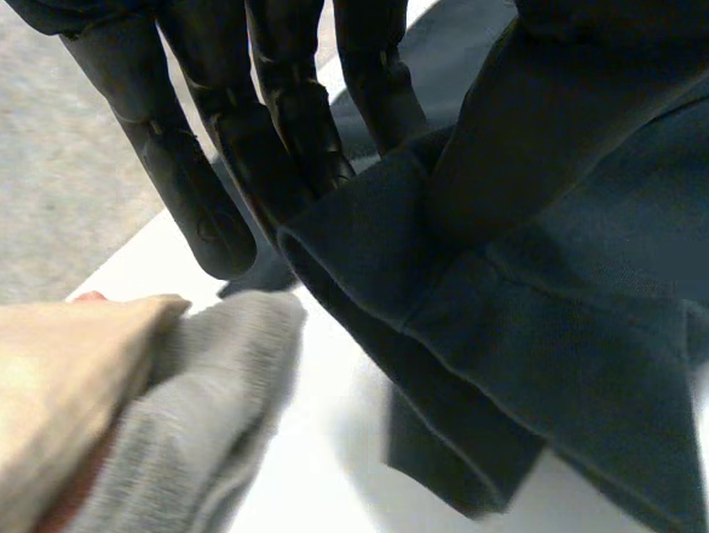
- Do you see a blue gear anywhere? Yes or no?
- No.
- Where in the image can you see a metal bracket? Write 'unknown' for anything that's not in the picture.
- unknown
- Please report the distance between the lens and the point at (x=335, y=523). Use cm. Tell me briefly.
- Around 19.1 cm.
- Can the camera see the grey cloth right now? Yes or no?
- Yes.
